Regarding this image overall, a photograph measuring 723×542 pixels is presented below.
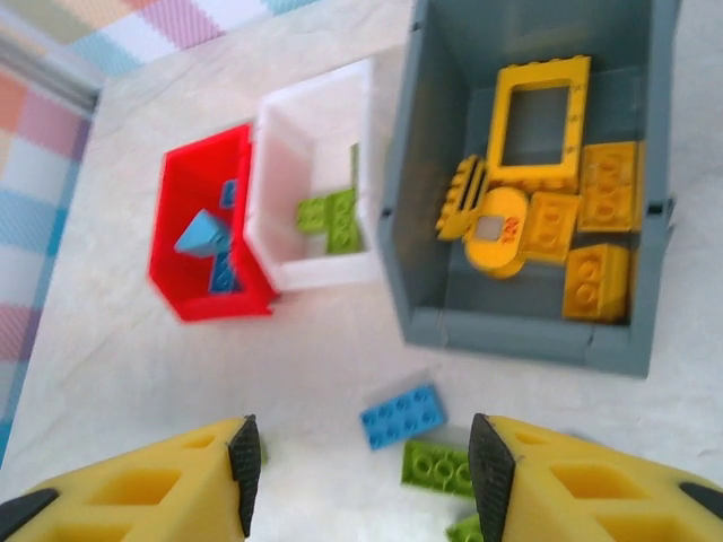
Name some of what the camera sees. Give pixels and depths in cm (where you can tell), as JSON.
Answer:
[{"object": "red bin", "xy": [203, 296]}, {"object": "white bin", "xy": [339, 267], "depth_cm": 37.7}]

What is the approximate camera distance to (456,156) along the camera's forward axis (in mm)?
370

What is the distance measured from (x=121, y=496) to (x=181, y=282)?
423 millimetres

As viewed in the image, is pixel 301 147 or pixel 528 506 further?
pixel 301 147

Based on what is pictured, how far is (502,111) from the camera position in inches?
13.58

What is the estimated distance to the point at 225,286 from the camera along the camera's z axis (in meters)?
0.46

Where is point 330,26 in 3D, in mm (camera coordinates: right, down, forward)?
(-30, -288, 515)

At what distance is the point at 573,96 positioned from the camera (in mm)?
322

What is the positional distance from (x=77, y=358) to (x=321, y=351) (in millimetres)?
391

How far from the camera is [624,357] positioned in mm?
251

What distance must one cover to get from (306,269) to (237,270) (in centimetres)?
6.1

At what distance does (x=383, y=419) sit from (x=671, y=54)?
293mm

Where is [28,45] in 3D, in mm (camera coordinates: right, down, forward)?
(-508, -352, 683)

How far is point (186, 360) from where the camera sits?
49.5 cm

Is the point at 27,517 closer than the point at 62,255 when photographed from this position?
Yes

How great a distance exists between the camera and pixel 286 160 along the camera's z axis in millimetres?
434

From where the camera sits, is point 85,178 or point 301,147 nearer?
point 301,147

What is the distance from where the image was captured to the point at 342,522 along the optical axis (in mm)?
364
